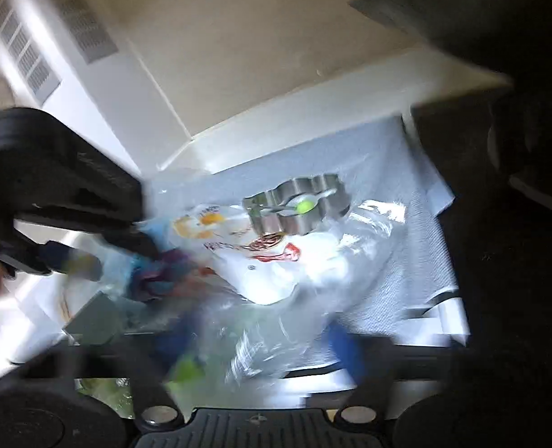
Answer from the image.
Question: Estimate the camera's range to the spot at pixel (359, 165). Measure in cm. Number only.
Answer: 27.8

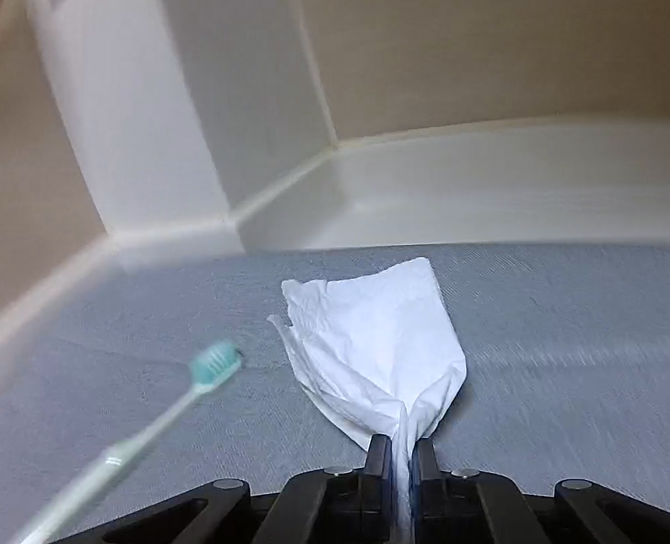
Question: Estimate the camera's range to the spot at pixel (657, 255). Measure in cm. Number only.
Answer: 20.3

